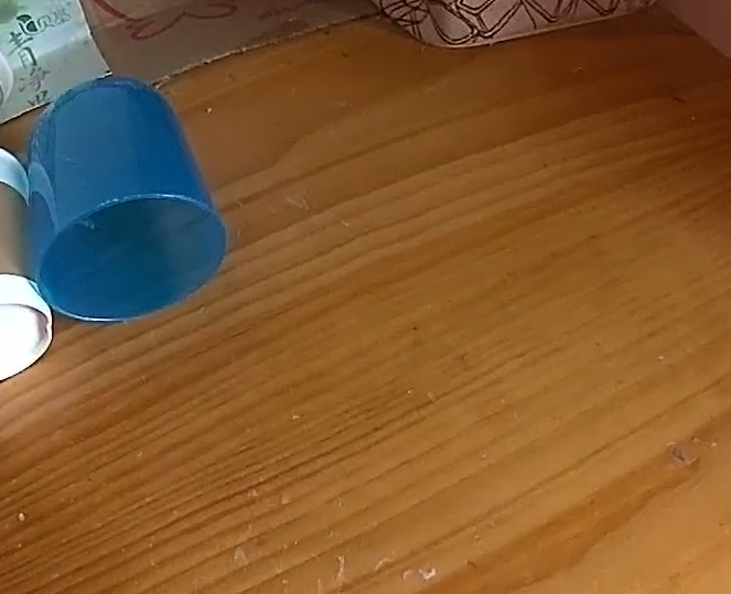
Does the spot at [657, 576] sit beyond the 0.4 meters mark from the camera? no
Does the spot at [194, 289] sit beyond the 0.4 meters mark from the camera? no
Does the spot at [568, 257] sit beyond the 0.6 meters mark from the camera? no
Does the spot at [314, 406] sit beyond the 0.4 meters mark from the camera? no
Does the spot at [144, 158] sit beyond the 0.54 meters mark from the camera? no
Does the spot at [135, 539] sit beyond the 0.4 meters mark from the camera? no
